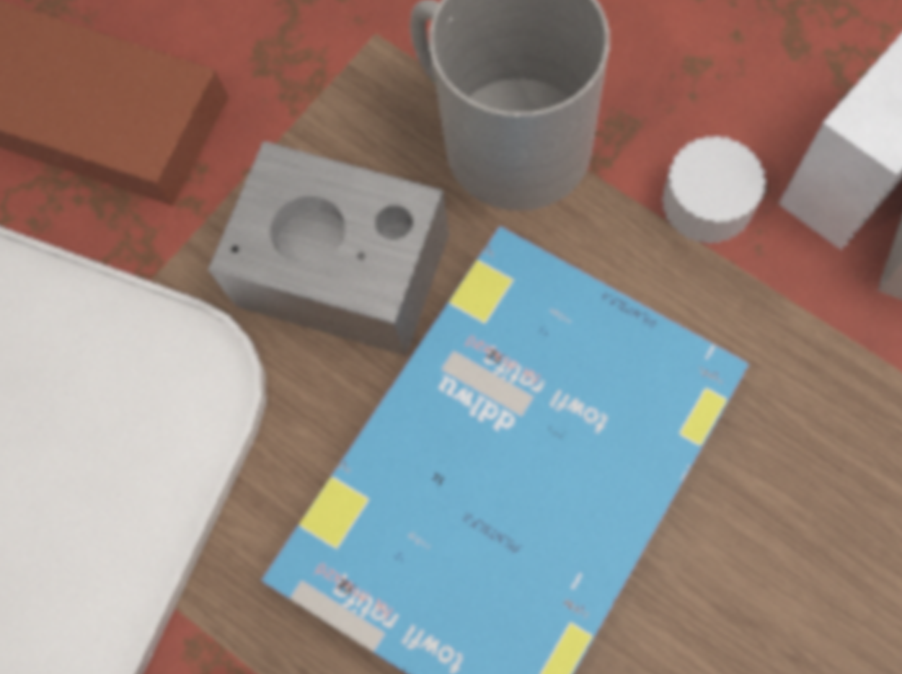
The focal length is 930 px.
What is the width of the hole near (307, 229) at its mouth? 42 millimeters
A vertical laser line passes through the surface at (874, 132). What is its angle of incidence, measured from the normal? 0°
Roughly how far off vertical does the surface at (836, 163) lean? 0°
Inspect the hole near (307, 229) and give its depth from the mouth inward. 16 millimeters
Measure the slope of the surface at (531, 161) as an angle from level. 89°
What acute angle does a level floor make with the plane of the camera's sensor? 21°
